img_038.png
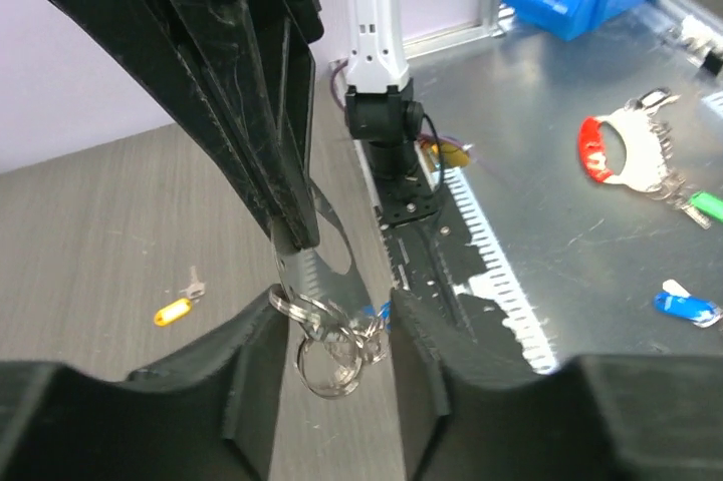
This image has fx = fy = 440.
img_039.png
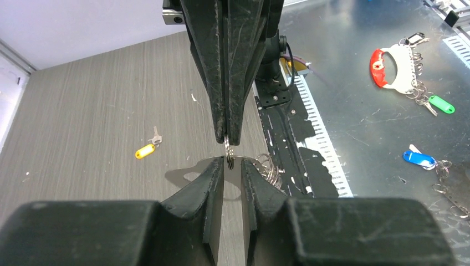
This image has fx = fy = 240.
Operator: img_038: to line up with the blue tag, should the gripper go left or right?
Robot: Right
